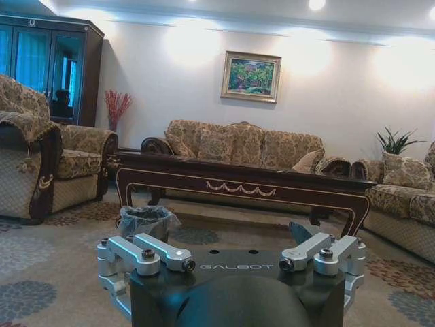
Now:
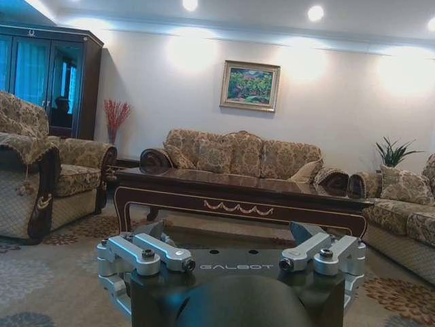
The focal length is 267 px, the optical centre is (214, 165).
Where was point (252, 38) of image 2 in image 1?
[253, 29]
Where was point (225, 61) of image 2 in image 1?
[226, 52]
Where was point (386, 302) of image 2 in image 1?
[389, 279]
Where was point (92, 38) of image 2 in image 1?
[93, 28]
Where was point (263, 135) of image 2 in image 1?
[264, 125]
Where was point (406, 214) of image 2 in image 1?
[408, 196]
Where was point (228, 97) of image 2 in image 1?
[229, 88]
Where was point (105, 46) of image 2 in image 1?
[105, 37]
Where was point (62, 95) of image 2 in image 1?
[62, 88]
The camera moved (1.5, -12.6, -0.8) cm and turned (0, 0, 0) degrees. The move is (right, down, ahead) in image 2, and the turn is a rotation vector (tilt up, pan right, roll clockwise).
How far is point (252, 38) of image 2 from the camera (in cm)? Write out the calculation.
Same point in image 1: (253, 29)
Lens distortion: small
Without the rotation = (253, 29) rotated by (0, 0, 0) degrees = (253, 29)
Disparity in y = 29 − 38 = -9 px, too small to triangulate
Depth ≈ 373.9 cm
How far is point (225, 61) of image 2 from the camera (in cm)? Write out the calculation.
Same point in image 1: (226, 52)
Lens distortion: small
Without the rotation = (226, 52) rotated by (0, 0, 0) degrees = (226, 52)
Disparity in y = 52 − 61 = -9 px, too small to triangulate
Depth ≈ 375.7 cm
